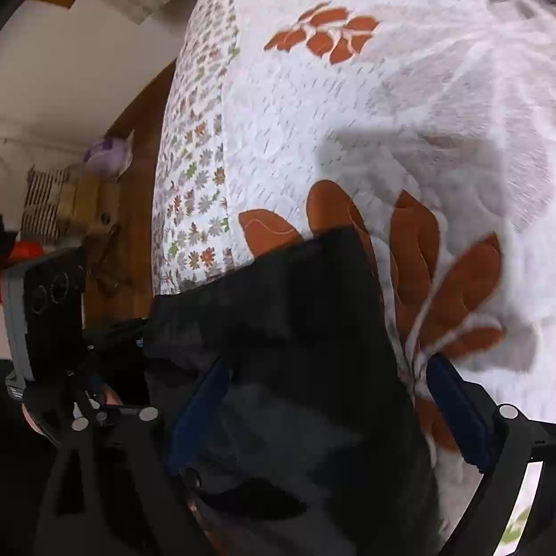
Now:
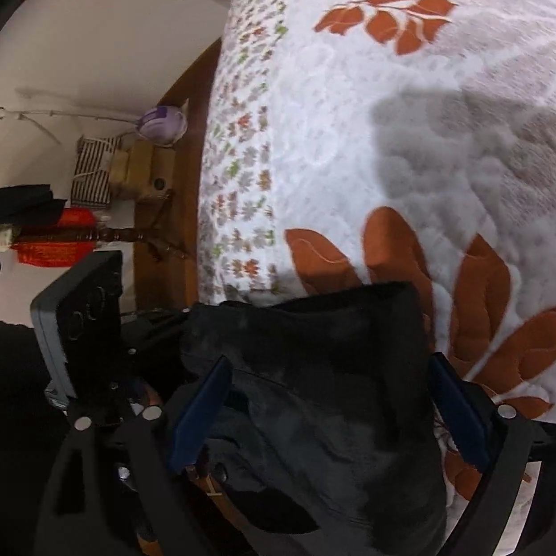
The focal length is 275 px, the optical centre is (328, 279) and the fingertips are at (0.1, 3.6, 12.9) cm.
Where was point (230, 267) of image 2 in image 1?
[186, 261]
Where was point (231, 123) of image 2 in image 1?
[188, 132]
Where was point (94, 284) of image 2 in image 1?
[59, 268]
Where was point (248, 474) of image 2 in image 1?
[220, 470]
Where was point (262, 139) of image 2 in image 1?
[217, 142]
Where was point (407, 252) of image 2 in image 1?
[345, 214]
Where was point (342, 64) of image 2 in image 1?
[287, 75]
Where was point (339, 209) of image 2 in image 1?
[285, 188]
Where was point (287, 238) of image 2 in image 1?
[240, 221]
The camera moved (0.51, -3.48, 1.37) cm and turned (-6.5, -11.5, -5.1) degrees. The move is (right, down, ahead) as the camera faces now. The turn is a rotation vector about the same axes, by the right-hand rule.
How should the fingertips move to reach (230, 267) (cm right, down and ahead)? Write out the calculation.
Match in image 1: (186, 261)
Lens distortion: large, but it mostly cancels out here
Without the rotation = (186, 261) rotated by (6.5, 11.5, 5.1) degrees = (252, 222)
Parallax in y = 222 − 267 = -45 px
Pixels from centre = 222 − 279 = -57 px
Depth = (focal length × move down − pixels from centre × move ahead) / parallax = (275 × (-3.48) − (-57) × 1.37) / (-45) = (-957 − (-78.09)) / (-45) = -878.91 / (-45) = 19.5 cm
Right of the camera ≈ -7.3 cm
Down from the camera ≈ -0.9 cm
From the fingertips = (right, down, depth) − fingertips = (-7.3, -0.9, 19.5) − (0.1, 3.6, 12.9) = (-7.4, -4.5, 6.6) cm
Is that point where the fingertips would close? no
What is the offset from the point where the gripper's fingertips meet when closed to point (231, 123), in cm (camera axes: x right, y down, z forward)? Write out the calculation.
Match in image 1: (188, 132)
Lens distortion: too large to triangulate
Depth by eye ≈ 17.3 cm
Right of the camera ≈ -7.3 cm
Down from the camera ≈ -11.7 cm
From the fingertips = (right, down, depth) − fingertips = (-7.3, -11.7, 17.3) − (0.1, 3.6, 12.9) = (-7.4, -15.3, 4.4) cm
Is that point where the fingertips would close? no
